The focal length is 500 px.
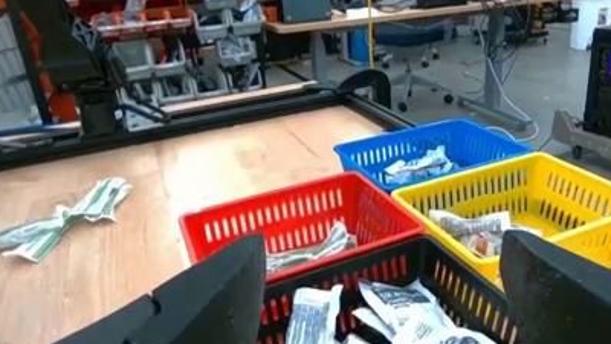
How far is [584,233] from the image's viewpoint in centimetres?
30.6

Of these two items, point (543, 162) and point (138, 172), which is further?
point (138, 172)

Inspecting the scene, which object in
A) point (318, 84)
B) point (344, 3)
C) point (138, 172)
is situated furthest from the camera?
point (344, 3)

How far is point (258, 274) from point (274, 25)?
2.347 metres

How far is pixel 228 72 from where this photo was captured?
239.8 cm

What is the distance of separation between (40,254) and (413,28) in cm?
305.1

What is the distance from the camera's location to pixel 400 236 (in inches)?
12.65

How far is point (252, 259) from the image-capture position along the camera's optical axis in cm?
9.3

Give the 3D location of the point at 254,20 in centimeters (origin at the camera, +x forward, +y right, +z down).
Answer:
(230.8, -23.4, -69.9)

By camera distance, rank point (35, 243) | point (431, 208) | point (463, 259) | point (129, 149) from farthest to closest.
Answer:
1. point (129, 149)
2. point (35, 243)
3. point (431, 208)
4. point (463, 259)

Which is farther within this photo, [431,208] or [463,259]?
[431,208]

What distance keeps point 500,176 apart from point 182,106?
569mm

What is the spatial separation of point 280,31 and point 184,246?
6.557 ft

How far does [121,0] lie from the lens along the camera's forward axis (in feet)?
7.434

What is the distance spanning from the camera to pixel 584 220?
1.237ft

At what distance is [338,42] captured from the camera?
3.792m

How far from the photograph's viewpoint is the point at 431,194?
390 mm

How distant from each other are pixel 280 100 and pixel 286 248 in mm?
440

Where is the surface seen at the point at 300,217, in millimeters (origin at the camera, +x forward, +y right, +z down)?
(413, -4, 38)

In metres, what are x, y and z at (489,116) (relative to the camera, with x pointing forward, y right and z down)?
(3.026, 1.147, -0.342)

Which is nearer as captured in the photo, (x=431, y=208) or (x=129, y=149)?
(x=431, y=208)

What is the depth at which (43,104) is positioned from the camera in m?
2.621

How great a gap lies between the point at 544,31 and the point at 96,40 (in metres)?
4.645
